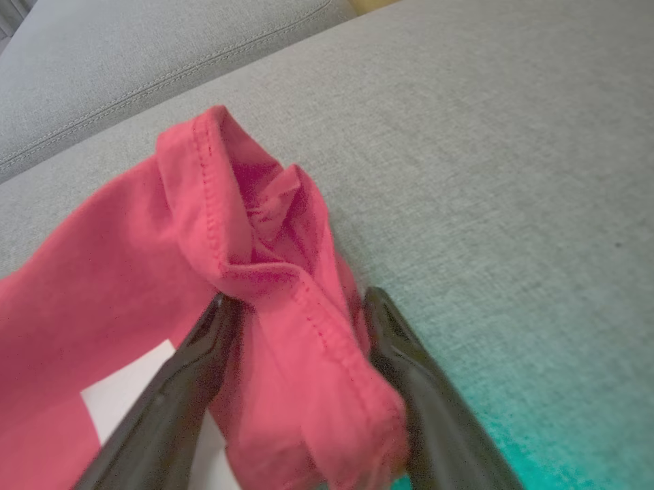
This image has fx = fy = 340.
the point at <582, 439> depth value ... 3.0 inches
farther from viewpoint the bunched red hem located at <267, 271> vs the point at <430, 442> ... the bunched red hem located at <267, 271>
foreground pick, the point at <212, 428> vs the point at <597, 71> ... the point at <212, 428>
Euclidean distance the bunched red hem located at <267, 271> to the point at <582, 439> ... 3.3 inches
3D distance between the point at <212, 428> and the point at <390, 32> ... 9.6 inches
depth to the point at <390, 32> ... 8.9 inches
